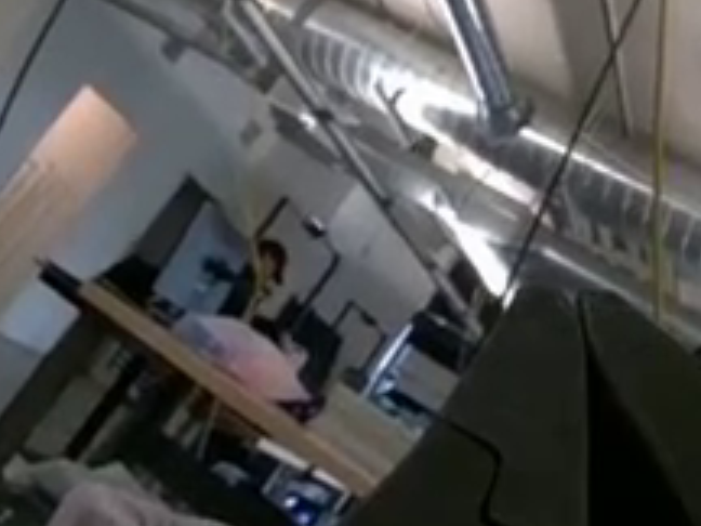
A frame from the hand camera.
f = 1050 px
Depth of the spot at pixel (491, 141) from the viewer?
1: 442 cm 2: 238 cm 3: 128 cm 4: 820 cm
1
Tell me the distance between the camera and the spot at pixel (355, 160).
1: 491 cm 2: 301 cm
1
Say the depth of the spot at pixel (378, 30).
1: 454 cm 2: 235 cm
1
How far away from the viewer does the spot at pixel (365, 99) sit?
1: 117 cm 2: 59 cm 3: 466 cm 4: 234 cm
3
